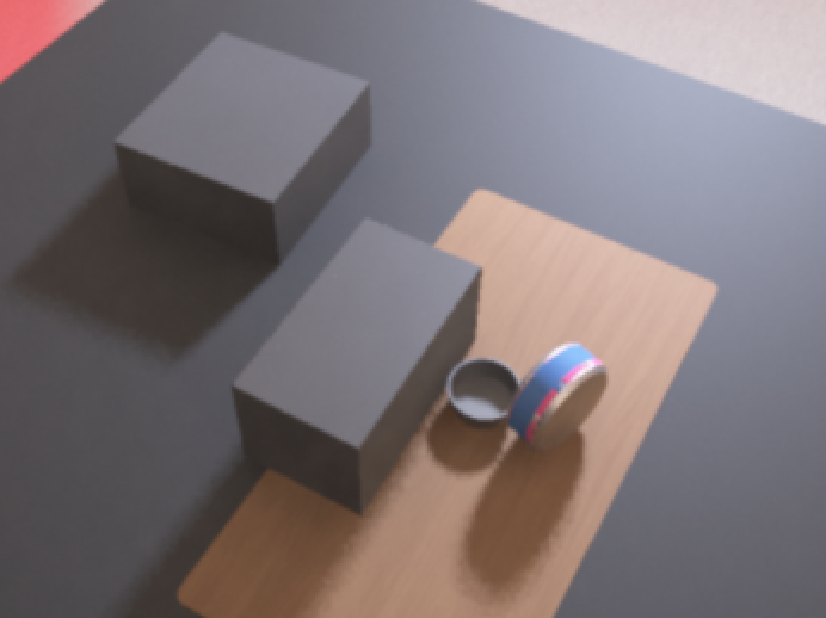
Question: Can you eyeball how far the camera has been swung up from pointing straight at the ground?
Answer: around 38 deg

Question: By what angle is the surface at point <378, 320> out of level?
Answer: around 0 deg

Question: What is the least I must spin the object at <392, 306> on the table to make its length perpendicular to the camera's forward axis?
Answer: around 61 deg

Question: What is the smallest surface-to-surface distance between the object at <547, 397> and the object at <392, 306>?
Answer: around 64 mm

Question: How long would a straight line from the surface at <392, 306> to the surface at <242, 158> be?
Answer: around 224 mm

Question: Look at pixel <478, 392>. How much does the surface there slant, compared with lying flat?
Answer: around 0 deg

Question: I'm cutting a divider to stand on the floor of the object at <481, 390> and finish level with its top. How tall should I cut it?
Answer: around 19 mm

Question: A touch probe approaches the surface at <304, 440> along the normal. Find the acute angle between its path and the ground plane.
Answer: around 0 deg

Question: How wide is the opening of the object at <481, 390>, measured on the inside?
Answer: around 56 mm

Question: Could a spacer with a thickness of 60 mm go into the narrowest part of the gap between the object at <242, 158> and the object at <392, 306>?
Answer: yes

